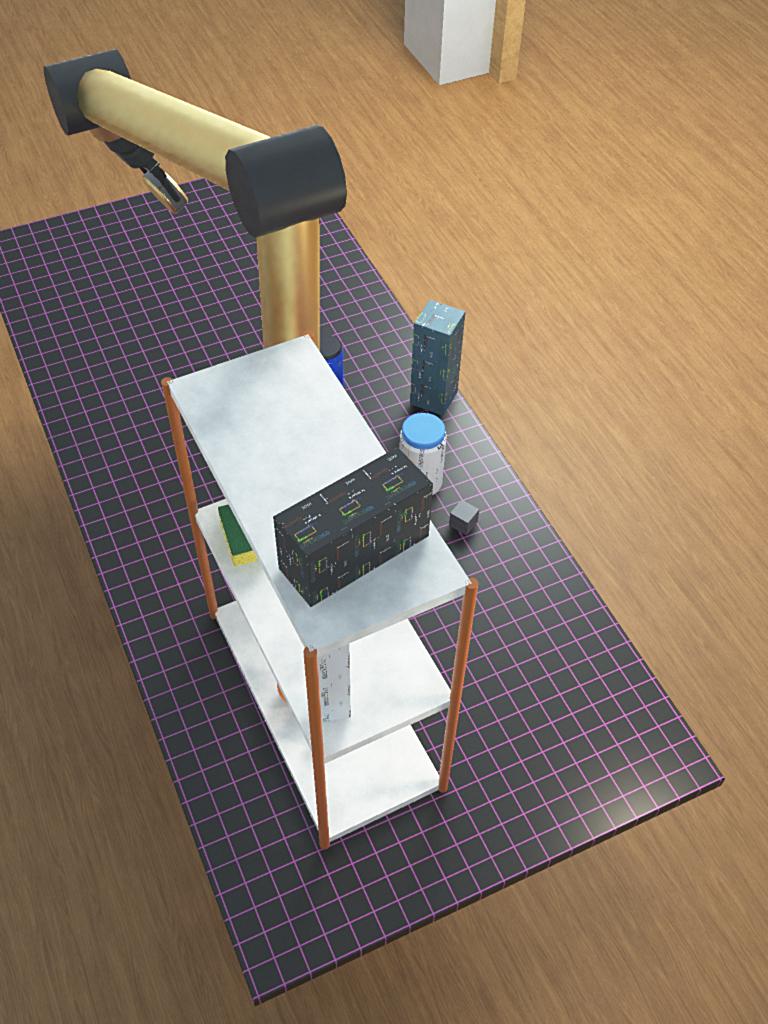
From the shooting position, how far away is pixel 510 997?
2.07 metres

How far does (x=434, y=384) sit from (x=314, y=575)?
3.170 ft

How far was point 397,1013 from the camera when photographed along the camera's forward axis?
2.05 meters

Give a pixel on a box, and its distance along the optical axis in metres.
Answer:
[353,525], 1.130 metres

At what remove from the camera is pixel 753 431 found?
2944 mm

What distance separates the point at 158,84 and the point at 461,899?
10.646ft

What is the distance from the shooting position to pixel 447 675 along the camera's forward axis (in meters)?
1.76

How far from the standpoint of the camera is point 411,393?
2092 mm

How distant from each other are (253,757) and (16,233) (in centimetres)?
136.4

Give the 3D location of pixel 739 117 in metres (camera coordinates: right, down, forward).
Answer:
(1.234, -1.369, 3.823)

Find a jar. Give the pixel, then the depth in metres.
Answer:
[425,445], 1.863 metres

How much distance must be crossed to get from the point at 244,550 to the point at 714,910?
4.271 feet

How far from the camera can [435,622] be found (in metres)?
1.82

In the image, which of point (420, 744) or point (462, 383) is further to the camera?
point (462, 383)

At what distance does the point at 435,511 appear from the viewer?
1.96m

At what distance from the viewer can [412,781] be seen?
5.363 ft

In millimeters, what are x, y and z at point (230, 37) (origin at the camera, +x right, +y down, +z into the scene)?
(-569, -1759, 4084)

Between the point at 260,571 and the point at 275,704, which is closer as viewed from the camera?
the point at 260,571

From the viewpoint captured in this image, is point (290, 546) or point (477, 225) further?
point (477, 225)
